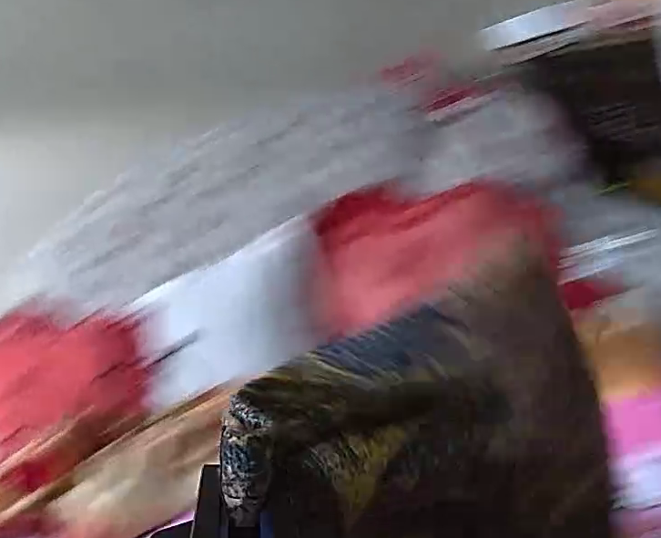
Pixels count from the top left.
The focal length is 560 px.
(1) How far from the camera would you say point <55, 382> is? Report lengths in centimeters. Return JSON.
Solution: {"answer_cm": 83}
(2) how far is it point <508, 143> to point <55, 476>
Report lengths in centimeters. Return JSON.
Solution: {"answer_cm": 92}
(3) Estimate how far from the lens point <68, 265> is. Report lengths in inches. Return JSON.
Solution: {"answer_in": 39}
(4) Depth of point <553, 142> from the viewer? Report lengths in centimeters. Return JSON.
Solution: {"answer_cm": 101}
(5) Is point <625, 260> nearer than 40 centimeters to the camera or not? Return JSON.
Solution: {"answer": false}
